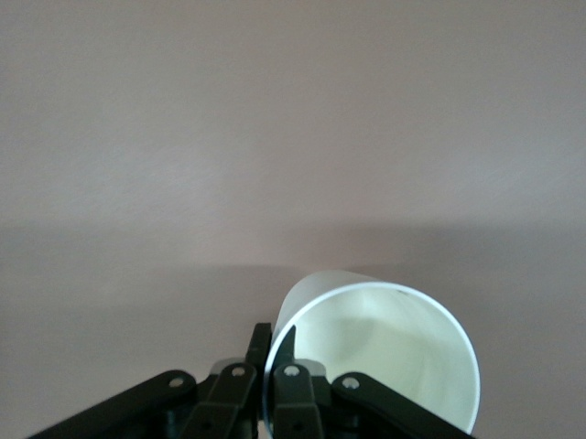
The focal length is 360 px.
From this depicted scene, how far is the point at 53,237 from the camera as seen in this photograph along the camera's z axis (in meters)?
0.250

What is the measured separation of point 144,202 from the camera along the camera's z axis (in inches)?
9.82

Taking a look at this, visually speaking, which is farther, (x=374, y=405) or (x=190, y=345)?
(x=190, y=345)

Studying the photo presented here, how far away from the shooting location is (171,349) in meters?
0.253

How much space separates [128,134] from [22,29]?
10.2 centimetres

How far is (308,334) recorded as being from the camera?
0.714 ft

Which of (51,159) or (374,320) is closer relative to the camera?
(374,320)

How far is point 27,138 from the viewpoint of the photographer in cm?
24.8

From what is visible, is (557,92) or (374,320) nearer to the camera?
(374,320)

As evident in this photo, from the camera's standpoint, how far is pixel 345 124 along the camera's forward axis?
248 mm

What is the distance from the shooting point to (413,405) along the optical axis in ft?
0.328

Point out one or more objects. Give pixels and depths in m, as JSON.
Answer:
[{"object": "cup", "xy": [385, 353], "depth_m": 0.199}]

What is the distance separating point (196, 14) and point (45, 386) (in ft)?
0.939

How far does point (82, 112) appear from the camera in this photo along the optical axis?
9.72 inches

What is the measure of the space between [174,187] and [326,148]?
0.110m

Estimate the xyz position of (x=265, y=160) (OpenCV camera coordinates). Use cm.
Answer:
(-2.1, -4.4, 24.9)

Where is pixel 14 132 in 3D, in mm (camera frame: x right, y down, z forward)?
(-198, -64, 247)

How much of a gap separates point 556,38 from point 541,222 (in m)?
0.129
